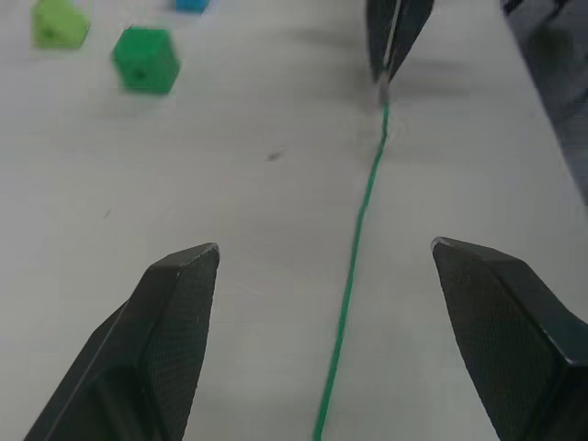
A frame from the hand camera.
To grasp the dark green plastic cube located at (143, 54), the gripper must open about 4 centimeters.
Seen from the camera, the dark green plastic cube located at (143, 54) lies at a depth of 22 centimeters.
